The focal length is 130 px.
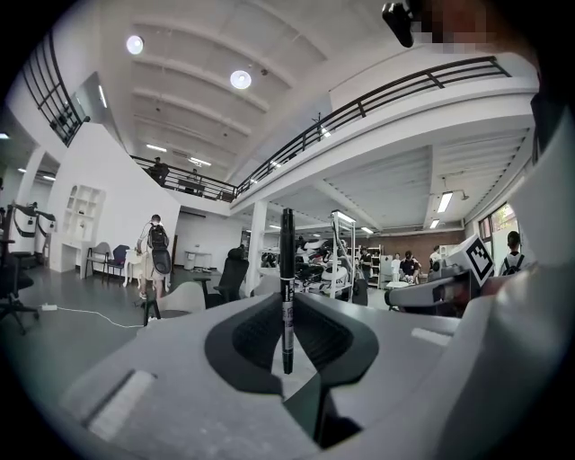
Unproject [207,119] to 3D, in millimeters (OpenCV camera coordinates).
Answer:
(-3613, -4877, 4630)

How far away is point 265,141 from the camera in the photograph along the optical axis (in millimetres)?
4859

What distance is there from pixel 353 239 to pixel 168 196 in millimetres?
4393

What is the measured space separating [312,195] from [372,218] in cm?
309.2

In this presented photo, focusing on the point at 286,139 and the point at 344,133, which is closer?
the point at 344,133

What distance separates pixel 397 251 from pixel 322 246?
18.724 feet

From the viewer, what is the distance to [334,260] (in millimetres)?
1678

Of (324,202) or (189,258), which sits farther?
(189,258)

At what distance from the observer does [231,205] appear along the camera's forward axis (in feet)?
17.37

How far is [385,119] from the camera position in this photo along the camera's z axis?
1.17 m

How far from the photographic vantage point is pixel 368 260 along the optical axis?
5910 mm

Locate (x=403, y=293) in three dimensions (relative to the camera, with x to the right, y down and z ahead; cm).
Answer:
(15.9, 9.0, 14.0)

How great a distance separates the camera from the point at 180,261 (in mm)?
4848

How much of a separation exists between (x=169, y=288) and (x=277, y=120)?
6015 mm

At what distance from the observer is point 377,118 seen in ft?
4.09

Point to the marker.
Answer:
(287, 287)

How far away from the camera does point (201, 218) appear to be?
5619 mm

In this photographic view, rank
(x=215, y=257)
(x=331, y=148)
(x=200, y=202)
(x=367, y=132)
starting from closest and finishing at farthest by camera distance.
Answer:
(x=367, y=132)
(x=331, y=148)
(x=200, y=202)
(x=215, y=257)
